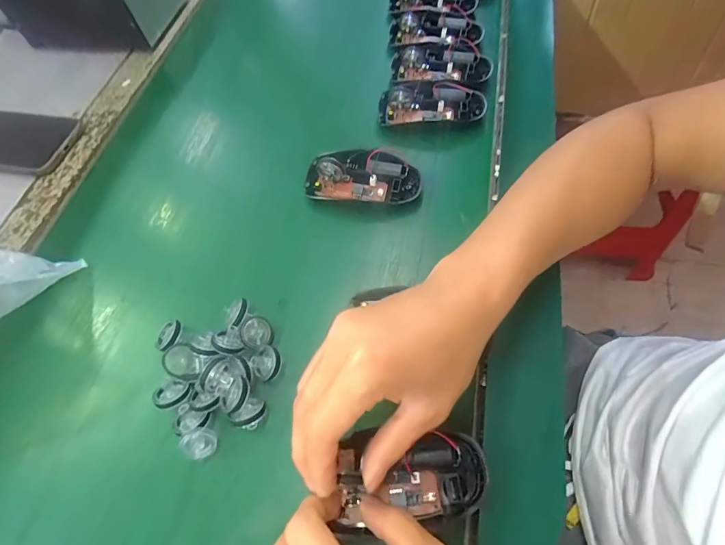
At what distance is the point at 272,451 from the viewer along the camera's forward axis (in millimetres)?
275

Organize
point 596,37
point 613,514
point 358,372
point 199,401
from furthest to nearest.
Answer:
1. point 596,37
2. point 613,514
3. point 199,401
4. point 358,372

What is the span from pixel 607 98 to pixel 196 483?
30.13 inches

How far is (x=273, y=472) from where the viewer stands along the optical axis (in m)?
0.269

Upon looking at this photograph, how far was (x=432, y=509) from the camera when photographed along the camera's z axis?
0.785 feet

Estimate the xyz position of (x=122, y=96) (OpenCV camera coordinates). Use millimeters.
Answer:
(-283, -208, 470)

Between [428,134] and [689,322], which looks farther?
[689,322]

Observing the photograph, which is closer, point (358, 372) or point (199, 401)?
point (358, 372)

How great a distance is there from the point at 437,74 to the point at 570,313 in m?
0.925

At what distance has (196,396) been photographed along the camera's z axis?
0.279 m

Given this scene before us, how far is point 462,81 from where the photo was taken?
1.389 feet

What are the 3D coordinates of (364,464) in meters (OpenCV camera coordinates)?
(0.001, 0.106, 0.220)

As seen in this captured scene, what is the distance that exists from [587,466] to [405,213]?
0.283 metres

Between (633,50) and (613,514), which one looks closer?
(613,514)

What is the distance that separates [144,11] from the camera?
1.583ft

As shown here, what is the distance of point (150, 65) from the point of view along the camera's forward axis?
0.497 meters

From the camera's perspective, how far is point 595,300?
112.5cm

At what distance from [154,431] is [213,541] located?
3.53 inches

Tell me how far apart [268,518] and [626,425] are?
0.307 metres

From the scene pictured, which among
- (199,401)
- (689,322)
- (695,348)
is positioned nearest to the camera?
(199,401)

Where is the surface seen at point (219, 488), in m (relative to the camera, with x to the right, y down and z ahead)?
(-0.094, 0.141, 0.260)

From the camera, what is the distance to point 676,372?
354 mm

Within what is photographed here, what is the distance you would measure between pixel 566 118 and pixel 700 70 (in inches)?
6.96
